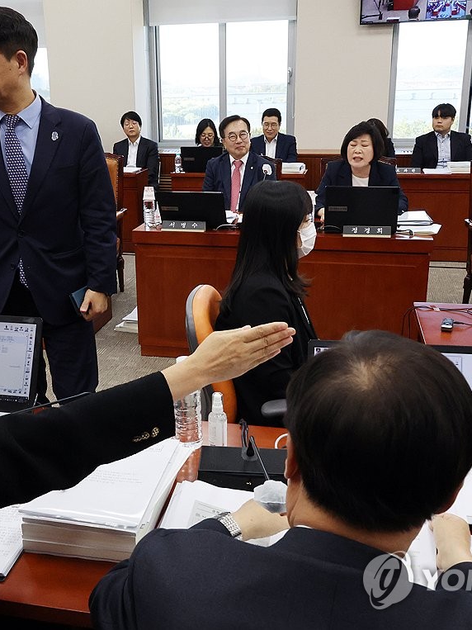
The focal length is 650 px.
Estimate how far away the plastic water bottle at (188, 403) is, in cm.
157.4
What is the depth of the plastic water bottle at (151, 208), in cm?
402.7
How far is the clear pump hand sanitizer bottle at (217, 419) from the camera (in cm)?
161.8
